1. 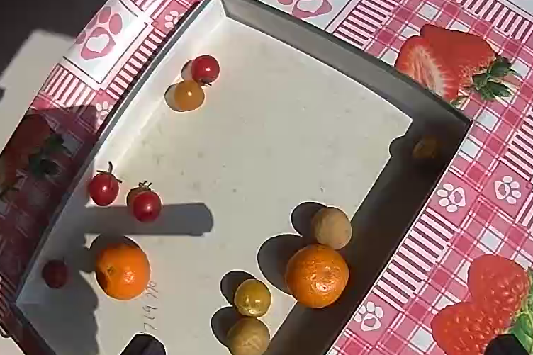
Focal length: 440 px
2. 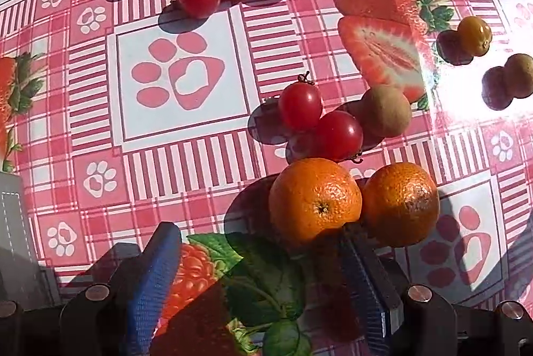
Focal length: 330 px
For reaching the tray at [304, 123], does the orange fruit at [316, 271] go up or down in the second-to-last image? Up.
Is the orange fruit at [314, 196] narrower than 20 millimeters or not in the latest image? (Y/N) N.
